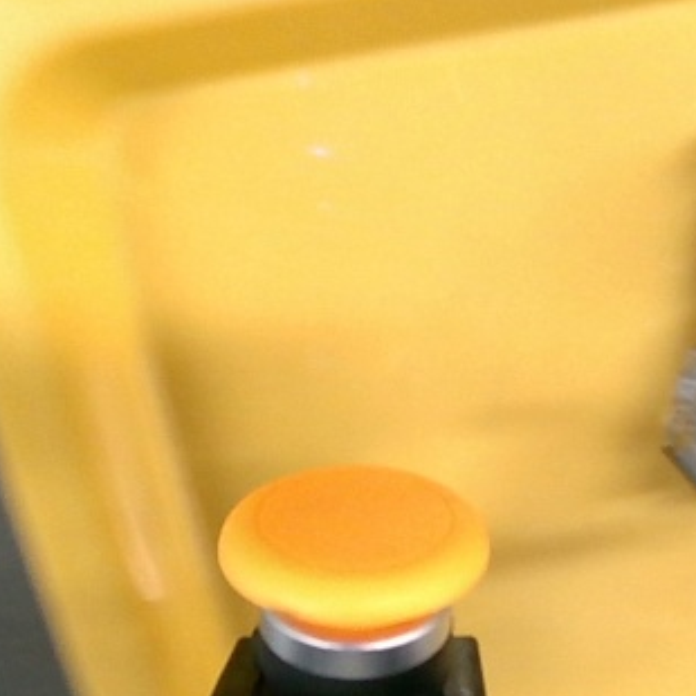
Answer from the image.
1. Quick check: width of the yellow-capped button?
41 mm.
2. Is the yellow tray or the yellow-capped button the nearer one?
The yellow-capped button.
